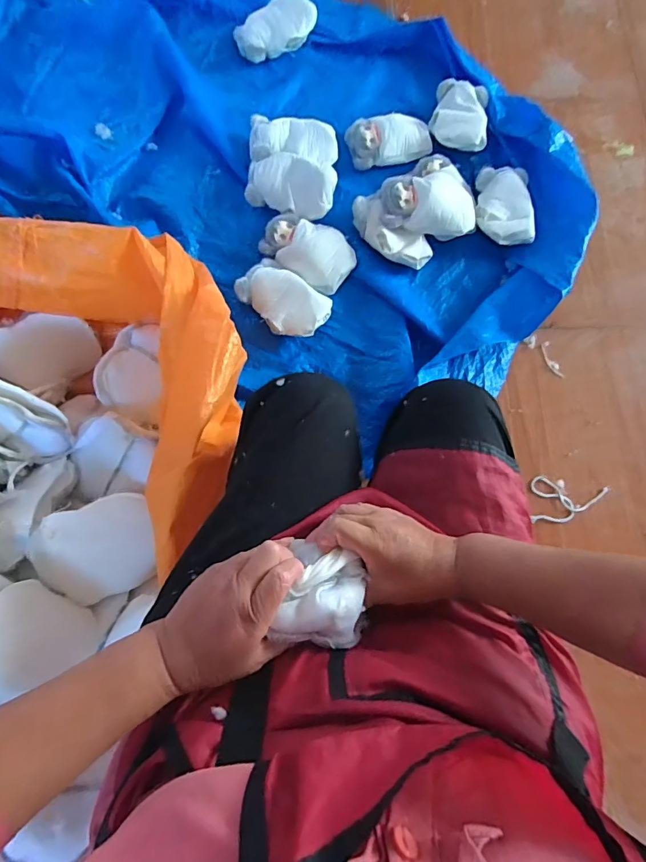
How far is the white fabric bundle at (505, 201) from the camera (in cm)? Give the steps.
Opposite edges: (505, 166), (505, 246)
Real size ≈ 16.8 cm
Size in pixels = 246 - 166 = 80 px
Focal length ≈ 440 px
Depth = focal length × real size / size in pixels = 440 × 16.8 / 80 = 92.4 cm
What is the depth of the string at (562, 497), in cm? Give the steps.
Opposite edges: (529, 487), (610, 489)
Real size ≈ 15.6 cm
Size in pixels = √((610 - 529)² + (489 - 487)²) = 81 px
Depth = focal length × real size / size in pixels = 440 × 15.6 / 81 = 84.7 cm
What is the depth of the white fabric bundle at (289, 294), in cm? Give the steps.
Opposite edges: (245, 273), (319, 327)
Real size ≈ 18.1 cm
Size in pixels = √((319 - 245)² + (327 - 273)²) = 92 px
Depth = focal length × real size / size in pixels = 440 × 18.1 / 92 = 86.6 cm
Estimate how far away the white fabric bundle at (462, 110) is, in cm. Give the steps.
Opposite edges: (461, 80), (461, 151)
Real size ≈ 15.8 cm
Size in pixels = 151 - 80 = 71 px
Depth = focal length × real size / size in pixels = 440 × 15.8 / 71 = 97.9 cm
